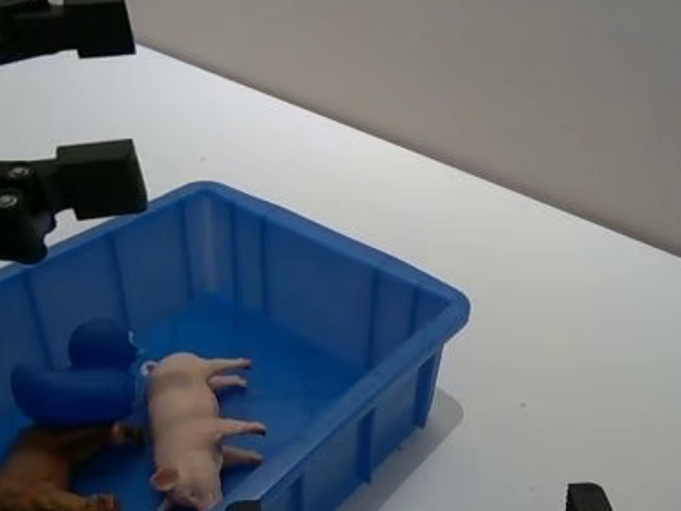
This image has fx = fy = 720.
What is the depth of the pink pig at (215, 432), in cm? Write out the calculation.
Actual size ≈ 4.9 cm
Edges: (152, 435), (265, 430)
Apparent size = √((265 - 152)² + (435 - 430)²) = 113 px
Depth = focal length × actual size / apparent size = 720 × 4.9 / 113 = 31.2 cm
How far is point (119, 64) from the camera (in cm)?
72.5
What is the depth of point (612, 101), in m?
0.52
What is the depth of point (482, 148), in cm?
60.7
